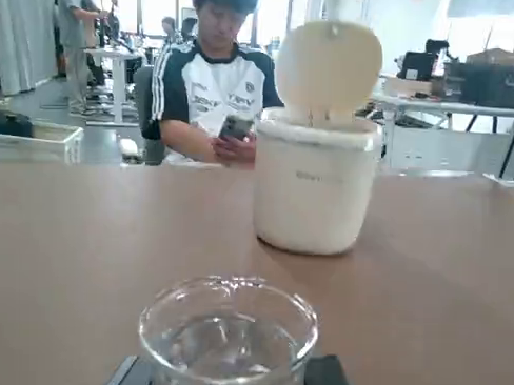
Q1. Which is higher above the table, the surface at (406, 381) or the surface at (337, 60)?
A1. The surface at (337, 60) is higher.

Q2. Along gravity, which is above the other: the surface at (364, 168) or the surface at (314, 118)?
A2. The surface at (314, 118) is higher.

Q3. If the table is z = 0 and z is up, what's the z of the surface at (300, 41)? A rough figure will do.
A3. Its height is 209 millimeters.

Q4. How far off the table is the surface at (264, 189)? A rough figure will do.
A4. It's 65 millimeters up.

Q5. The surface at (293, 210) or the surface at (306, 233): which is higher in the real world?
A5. The surface at (293, 210) is higher.

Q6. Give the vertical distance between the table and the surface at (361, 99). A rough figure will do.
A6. Its height is 156 millimeters.

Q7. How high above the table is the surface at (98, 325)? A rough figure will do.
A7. Its height is 0 millimeters.

